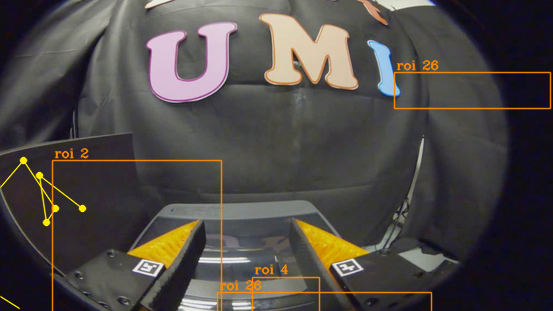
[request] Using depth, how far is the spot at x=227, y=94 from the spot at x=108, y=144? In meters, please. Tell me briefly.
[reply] That's roughly 0.330 m.
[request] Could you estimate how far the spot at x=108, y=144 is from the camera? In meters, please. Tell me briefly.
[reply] 0.194 m, roughly.
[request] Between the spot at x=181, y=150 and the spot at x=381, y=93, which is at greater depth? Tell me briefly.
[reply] The spot at x=381, y=93 is further.
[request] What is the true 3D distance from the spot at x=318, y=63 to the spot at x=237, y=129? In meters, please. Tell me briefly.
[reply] Best guess: 0.331 m.
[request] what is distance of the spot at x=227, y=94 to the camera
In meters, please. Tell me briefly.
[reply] It's about 0.435 m away.
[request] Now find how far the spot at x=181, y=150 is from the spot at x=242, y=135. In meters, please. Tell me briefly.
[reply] approx 0.180 m
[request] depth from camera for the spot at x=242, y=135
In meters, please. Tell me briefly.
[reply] The depth is 0.474 m.
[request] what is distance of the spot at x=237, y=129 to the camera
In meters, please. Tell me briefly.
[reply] Its depth is about 0.467 m.
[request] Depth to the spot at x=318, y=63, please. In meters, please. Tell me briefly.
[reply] It's 0.448 m away.
